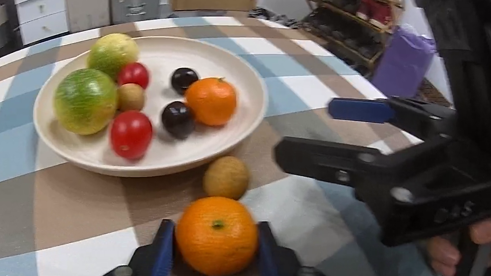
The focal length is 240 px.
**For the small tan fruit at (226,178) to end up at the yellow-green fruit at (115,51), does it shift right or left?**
left

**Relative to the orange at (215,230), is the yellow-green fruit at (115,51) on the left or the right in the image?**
left

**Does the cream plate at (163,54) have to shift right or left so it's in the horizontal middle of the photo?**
right

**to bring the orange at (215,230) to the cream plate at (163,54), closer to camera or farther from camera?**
farther

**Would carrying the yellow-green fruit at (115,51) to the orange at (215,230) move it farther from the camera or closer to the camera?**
closer

